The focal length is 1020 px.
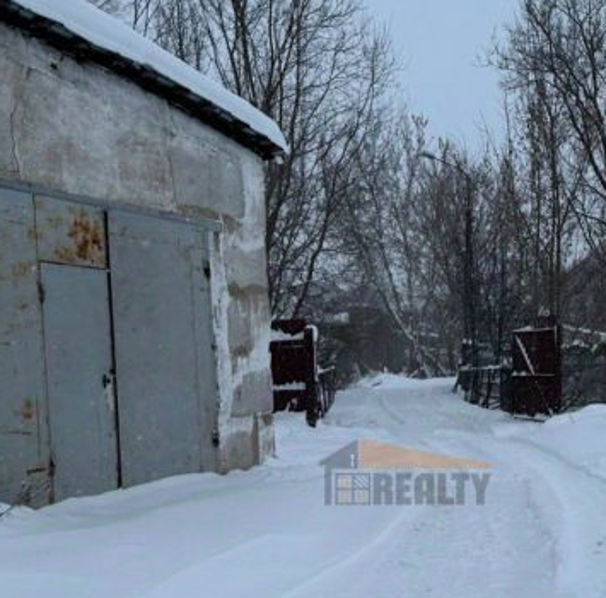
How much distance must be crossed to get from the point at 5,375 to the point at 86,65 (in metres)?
2.56

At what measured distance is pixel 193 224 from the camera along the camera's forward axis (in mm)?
9844

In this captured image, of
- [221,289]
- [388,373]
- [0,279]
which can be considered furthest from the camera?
[388,373]

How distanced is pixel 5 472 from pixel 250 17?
17.0m

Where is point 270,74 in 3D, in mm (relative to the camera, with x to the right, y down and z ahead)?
(-703, -4922, 22373)

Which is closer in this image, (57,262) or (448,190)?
(57,262)

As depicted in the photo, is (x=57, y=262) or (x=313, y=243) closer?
(x=57, y=262)

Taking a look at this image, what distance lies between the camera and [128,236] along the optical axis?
8.84 meters

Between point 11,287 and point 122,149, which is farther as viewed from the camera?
point 122,149

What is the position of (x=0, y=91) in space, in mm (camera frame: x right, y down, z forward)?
(-2082, -1442, 7266)

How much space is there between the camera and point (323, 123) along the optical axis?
912 inches

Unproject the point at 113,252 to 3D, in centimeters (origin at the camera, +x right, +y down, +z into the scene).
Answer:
(-155, -39, 862)

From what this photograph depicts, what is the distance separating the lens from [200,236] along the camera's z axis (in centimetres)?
998

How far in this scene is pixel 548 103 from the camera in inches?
966

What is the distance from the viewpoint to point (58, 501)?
775cm

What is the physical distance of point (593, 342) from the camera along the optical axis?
27.6 metres

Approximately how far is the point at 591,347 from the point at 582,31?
8758 mm

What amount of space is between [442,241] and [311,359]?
531 inches

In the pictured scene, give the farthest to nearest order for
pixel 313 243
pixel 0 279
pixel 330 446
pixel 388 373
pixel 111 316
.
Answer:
pixel 388 373
pixel 313 243
pixel 330 446
pixel 111 316
pixel 0 279

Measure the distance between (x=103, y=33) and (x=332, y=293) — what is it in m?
25.3

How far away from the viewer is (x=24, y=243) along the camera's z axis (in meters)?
7.53

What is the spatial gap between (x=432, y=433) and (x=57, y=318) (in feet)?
34.5

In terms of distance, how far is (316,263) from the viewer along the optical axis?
2627cm
